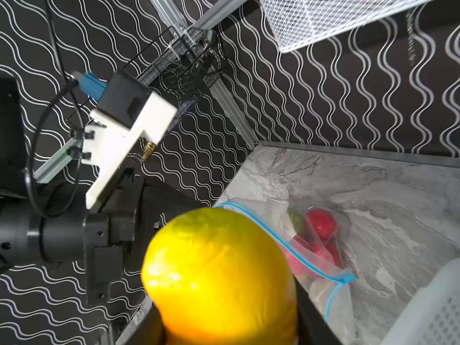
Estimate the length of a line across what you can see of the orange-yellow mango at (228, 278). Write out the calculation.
True size ~ 5.4 cm
Endpoints: (141, 278), (293, 278)
Apparent size = 293 - 141 = 152 px
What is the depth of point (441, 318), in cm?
19.6
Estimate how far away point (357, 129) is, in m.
0.47
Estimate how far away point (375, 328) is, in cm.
27.6
